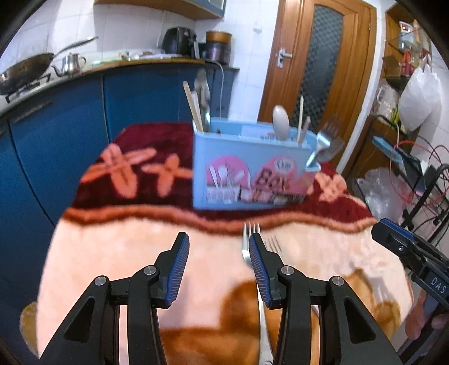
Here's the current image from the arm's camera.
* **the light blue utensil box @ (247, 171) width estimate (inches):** 5.0
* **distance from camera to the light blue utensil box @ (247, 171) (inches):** 8.1
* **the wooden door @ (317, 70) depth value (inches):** 37.9
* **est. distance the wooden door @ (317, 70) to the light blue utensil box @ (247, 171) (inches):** 55.6
